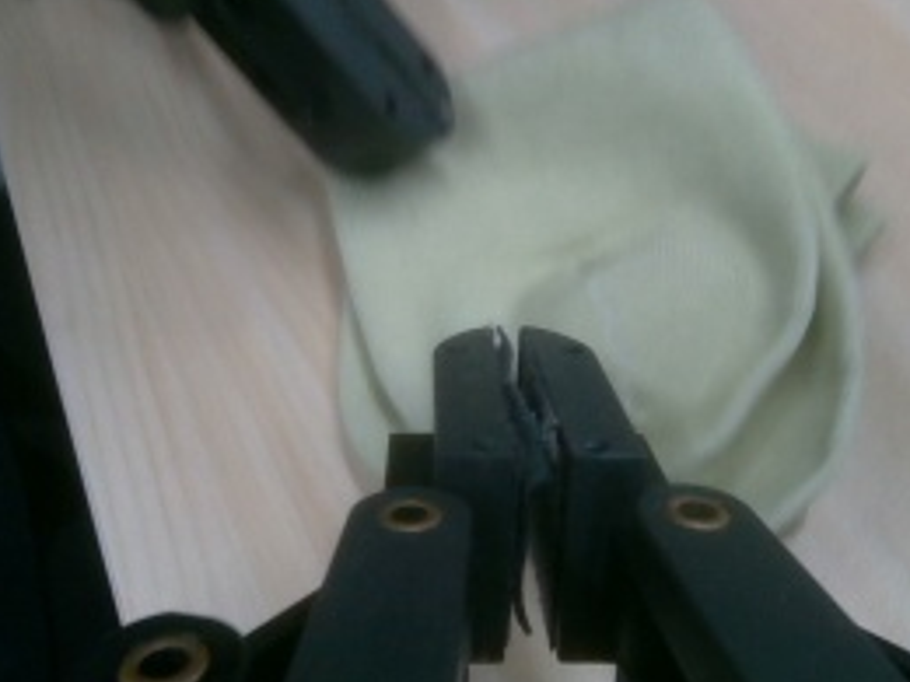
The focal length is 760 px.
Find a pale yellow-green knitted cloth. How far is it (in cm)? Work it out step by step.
Pixel: (624, 215)
Edge pixels: (338, 231), (848, 265)
Span in the image = √((848 - 338)² + (265 - 231)²) = 511 px
Real span ≈ 9.0 cm
Distance from the camera = focal length · real span / span in the image = 760 · 9.0 / 511 = 13.4 cm
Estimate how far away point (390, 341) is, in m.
0.131
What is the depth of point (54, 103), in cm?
18.3
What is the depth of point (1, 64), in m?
0.191
